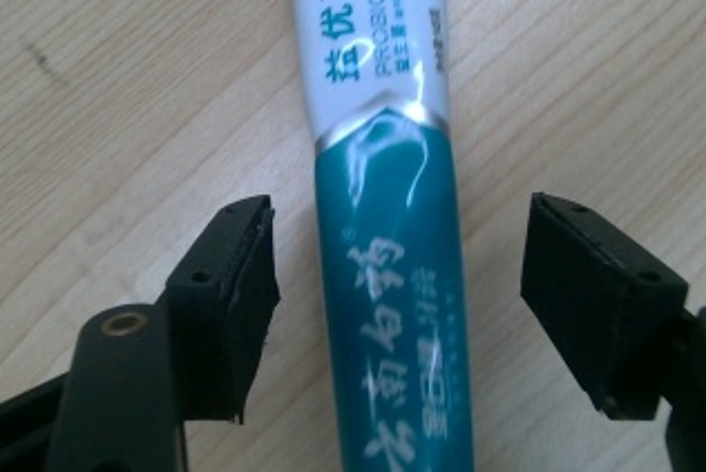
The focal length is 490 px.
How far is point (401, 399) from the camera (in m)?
0.10
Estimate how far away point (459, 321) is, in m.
0.10
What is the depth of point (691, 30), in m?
0.13
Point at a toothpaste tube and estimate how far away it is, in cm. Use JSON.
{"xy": [369, 3], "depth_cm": 11.1}
